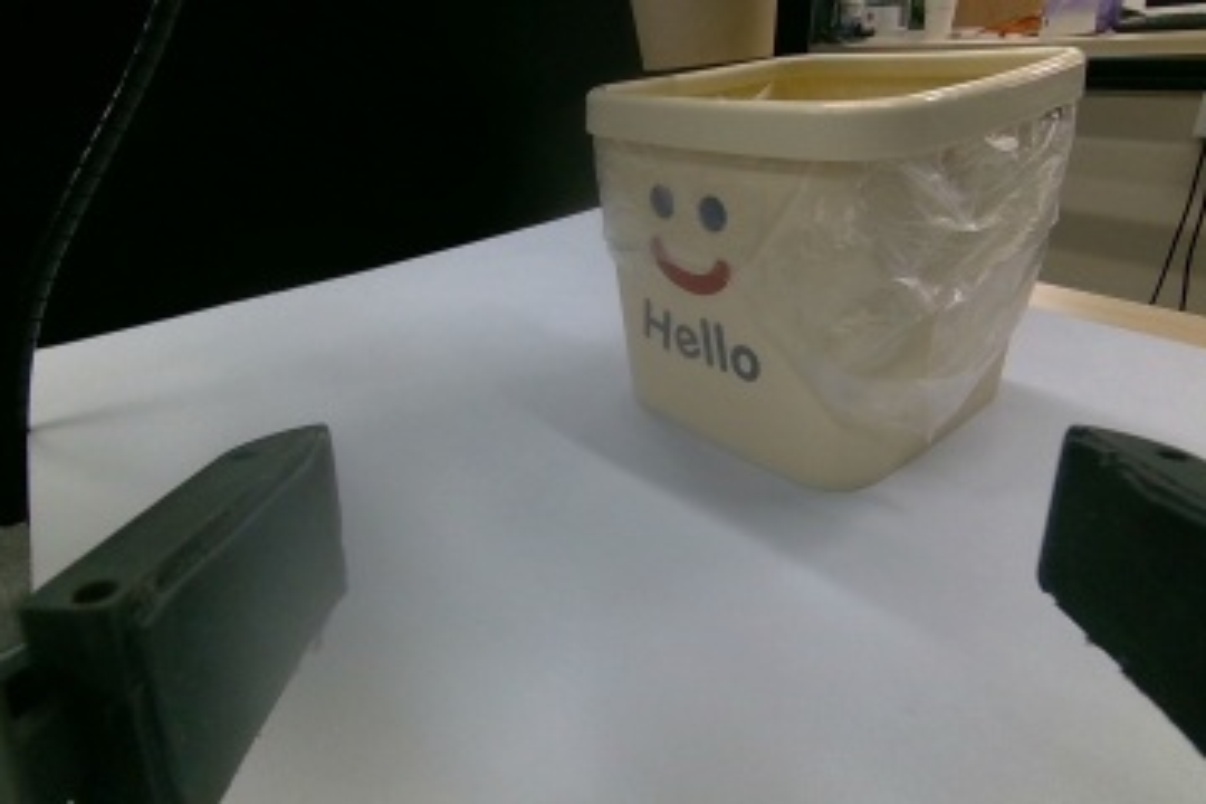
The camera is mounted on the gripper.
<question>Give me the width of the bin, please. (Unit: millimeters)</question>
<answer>175</answer>
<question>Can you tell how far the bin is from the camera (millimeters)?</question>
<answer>239</answer>
